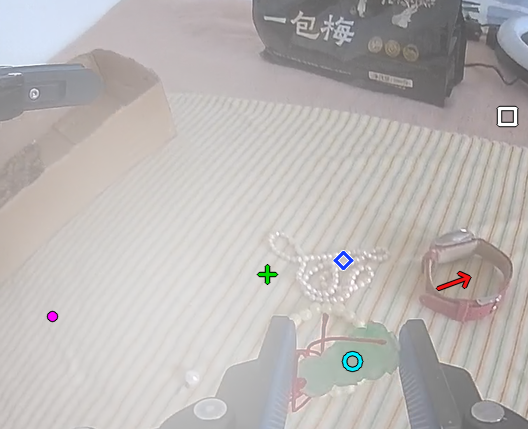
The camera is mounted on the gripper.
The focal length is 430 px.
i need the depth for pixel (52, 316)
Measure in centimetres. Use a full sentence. The z-distance from the camera to pixel (52, 316) is 30.0 cm.
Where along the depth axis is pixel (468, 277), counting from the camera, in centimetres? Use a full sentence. From where the picture was taken, pixel (468, 277) is about 26.1 cm away.
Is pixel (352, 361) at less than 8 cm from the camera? No
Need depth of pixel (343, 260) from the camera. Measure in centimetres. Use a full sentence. From the look of it, pixel (343, 260) is 28.7 cm from the camera.
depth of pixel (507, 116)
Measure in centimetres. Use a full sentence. The depth of pixel (507, 116) is 36.6 cm.
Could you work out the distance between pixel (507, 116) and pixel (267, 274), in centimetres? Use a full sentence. The segment joining pixel (507, 116) and pixel (267, 274) has a length of 28.1 cm.
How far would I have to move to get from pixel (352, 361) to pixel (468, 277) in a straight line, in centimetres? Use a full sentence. The Euclidean distance from pixel (352, 361) to pixel (468, 277) measures 17.7 cm.
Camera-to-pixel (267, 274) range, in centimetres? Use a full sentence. The distance between the camera and pixel (267, 274) comes out to 29.1 cm.
